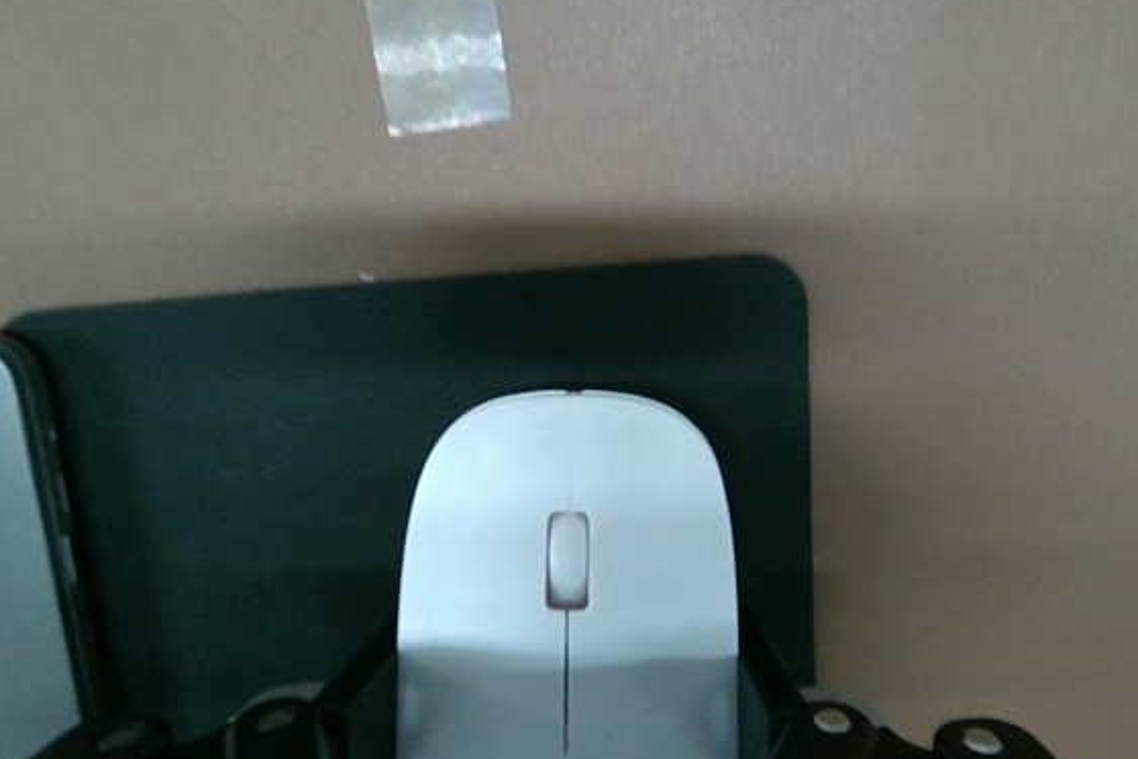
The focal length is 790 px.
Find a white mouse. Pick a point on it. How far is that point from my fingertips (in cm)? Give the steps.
Where the fingertips would meet: pixel (574, 640), depth ≈ 16.4 cm
White mouse: pixel (565, 623), depth ≈ 13.2 cm
Forward = object depth - fingertip depth = 13.2 - 16.4 = -3.2 cm
Right of the fingertips ≈ 0.1 cm
Down from the fingertips ≈ -1.5 cm
Total distance = √(forward² + right² + down²) = √((-3.2)² + 0.1² + (-1.5)²) = 3.5 cm
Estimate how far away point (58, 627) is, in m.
0.157
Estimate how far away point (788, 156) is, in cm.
15.4
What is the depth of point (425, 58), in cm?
14.8
